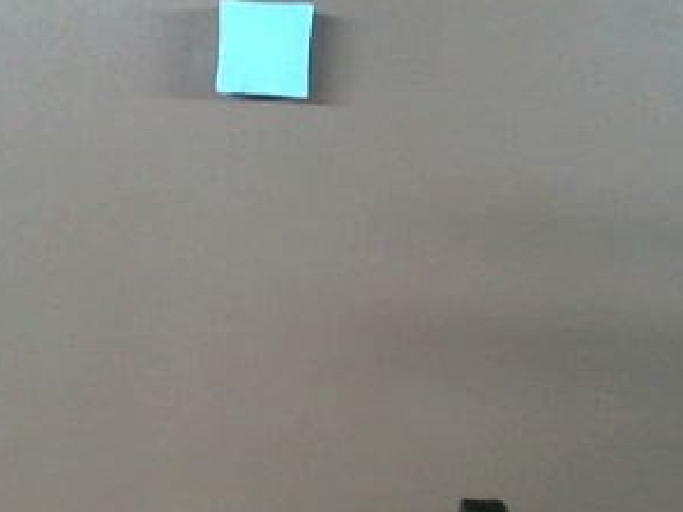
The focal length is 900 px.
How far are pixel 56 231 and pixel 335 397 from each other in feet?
0.79

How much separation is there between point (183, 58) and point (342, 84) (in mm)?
114

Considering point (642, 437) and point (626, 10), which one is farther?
point (642, 437)

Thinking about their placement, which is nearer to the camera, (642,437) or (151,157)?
(151,157)

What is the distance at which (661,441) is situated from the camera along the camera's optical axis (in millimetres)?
697

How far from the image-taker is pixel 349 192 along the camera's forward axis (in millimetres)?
645

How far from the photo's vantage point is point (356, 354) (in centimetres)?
66.9

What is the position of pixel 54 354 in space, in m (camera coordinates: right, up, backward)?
(-0.215, -0.073, -0.654)

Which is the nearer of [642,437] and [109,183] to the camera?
[109,183]

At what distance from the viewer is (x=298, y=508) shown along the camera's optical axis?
69.1 cm

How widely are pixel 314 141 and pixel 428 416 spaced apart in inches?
8.72

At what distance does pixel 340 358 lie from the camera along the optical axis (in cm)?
66.9

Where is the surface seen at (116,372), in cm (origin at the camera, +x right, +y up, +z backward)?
(-16.9, -8.7, -66.0)

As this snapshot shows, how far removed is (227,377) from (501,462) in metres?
0.22

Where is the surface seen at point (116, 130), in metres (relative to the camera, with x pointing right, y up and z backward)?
(-0.161, 0.090, -0.626)

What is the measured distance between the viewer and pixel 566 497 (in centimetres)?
70.2

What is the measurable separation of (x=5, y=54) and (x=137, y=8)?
0.328 ft

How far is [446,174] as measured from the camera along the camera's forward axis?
2.124 feet

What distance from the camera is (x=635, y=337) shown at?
0.68m

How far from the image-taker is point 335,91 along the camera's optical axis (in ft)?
2.07

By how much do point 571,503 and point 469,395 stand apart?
0.12 metres
